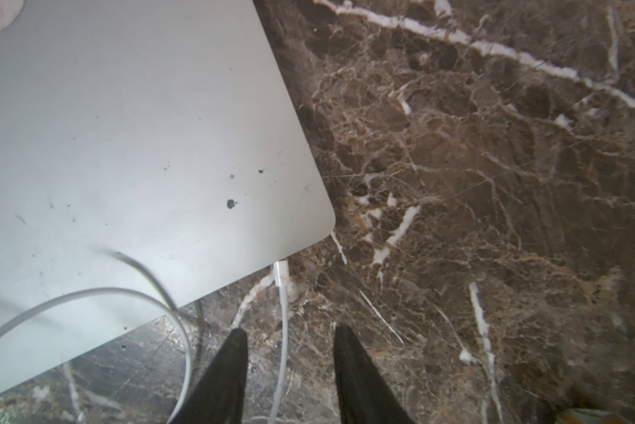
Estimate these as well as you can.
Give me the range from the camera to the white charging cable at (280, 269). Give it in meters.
approx. 0.140 metres
